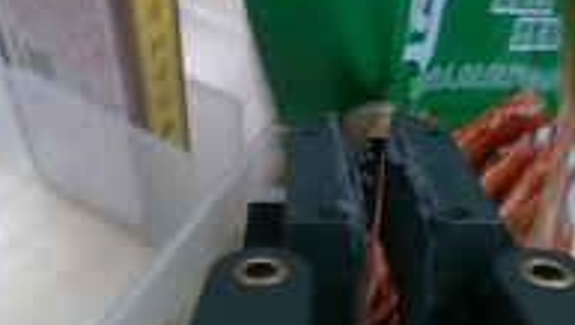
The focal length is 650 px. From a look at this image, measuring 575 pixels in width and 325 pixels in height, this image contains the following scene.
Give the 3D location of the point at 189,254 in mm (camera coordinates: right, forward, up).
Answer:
(-30, 204, -28)

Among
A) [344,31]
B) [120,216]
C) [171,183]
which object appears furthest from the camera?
[120,216]

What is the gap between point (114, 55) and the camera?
7.29 inches

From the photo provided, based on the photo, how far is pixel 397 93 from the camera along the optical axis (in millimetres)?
126

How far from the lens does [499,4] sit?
141 millimetres

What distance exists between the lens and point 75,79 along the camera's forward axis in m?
0.205

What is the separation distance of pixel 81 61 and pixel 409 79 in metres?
0.111

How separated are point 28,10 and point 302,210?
14.8 cm

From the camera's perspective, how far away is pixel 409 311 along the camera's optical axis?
0.280 ft

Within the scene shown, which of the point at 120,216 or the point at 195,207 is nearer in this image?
the point at 195,207

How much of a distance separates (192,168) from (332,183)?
0.383 ft

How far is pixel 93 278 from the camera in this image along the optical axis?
0.237 m

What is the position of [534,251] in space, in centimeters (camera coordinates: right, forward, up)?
(2.8, 7.4, -1.0)

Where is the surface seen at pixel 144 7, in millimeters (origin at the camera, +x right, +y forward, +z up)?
(-39, 177, 43)

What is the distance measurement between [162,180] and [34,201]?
0.077m

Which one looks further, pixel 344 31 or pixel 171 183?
pixel 171 183

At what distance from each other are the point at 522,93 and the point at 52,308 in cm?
17.1

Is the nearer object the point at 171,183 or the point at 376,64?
the point at 376,64

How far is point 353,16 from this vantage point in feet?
0.381

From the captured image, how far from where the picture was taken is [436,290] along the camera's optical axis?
79 millimetres

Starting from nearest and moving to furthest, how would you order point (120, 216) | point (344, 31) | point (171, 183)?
1. point (344, 31)
2. point (171, 183)
3. point (120, 216)

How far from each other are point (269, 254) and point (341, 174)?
0.020 meters

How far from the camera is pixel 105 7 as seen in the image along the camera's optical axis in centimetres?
17.3
